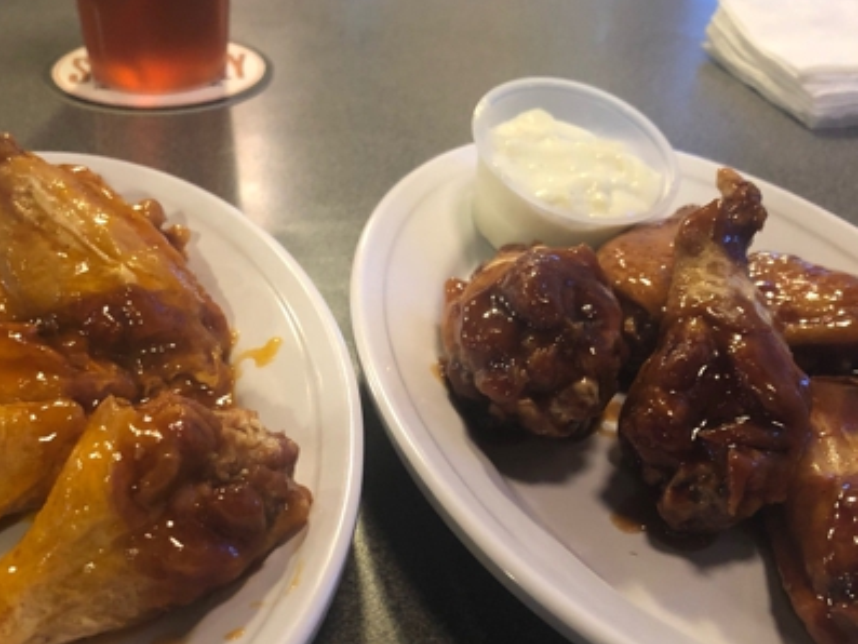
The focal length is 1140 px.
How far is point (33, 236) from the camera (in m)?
0.295
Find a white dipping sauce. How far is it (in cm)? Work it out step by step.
Location: (573, 167)
Opposite edges: (491, 137), (655, 199)
Apparent size = sqrt((655 - 491)**2 + (199 - 137)**2) = 175 px
True size ~ 5.7 cm
Depth = focal length * true size / apparent size = 1140 * 5.7 / 175 = 37.1 cm
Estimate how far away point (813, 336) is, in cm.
31.0
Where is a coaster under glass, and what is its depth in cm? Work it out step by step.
Location: (113, 98)
Opposite edges: (57, 85), (264, 74)
Apparent size = sqrt((264 - 57)**2 + (85 - 74)**2) = 207 px
True size ~ 8.9 cm
Depth = focal length * true size / apparent size = 1140 * 8.9 / 207 = 49.0 cm
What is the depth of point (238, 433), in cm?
26.4
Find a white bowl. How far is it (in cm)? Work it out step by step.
Location: (584, 113)
Opposite edges: (476, 182), (666, 141)
Apparent size = sqrt((666 - 476)**2 + (182 - 141)**2) = 194 px
True size ~ 6.6 cm
Depth = focal length * true size / apparent size = 1140 * 6.6 / 194 = 38.8 cm
